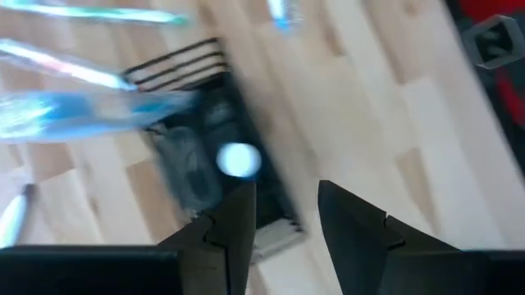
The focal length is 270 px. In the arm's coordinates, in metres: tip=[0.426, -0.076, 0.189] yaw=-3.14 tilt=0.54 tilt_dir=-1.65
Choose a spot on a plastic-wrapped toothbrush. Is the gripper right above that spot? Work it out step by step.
Plastic-wrapped toothbrush: pixel (28, 56)
Where the gripper would land: (266, 199)
Error right in the picture ≈ -0.243 m
Error up in the picture ≈ 0.142 m
Picture right, in the arm's axes = (cos(yaw), sin(yaw)) = (cos(-3.14), sin(-3.14)) = (-1.000, -0.002)
Picture up, in the arm's axes = (-sin(yaw), cos(yaw)) = (0.002, -1.000)
Move = error right × picture right + error up × picture up = -0.243 × (-1.000, -0.002) + 0.142 × (0.002, -1.000) = (0.243, -0.142) m
New position = tip + move = (0.426, -0.076) + (0.243, -0.142) = (0.669, -0.218) m
Distance to move = √(0.243² + (-0.142)²) = 0.281 m
Lined up (within 0.02 m)? 0.281 ≥ 0.02, so no
